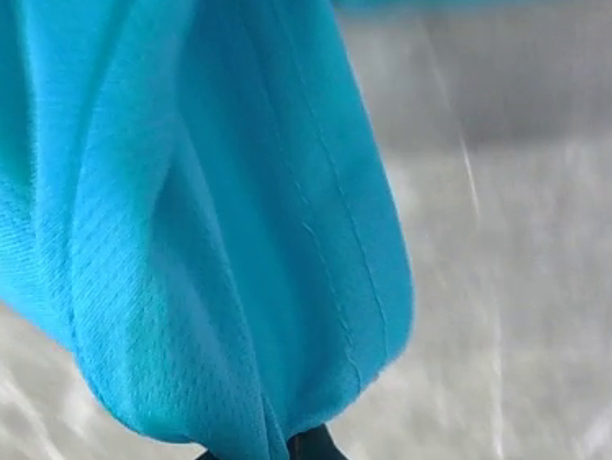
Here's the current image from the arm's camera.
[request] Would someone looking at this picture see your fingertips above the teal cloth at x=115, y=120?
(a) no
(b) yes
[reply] a
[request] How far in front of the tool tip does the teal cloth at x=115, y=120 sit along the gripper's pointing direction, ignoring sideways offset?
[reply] 8 millimetres
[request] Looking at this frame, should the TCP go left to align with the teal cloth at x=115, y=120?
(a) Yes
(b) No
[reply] a
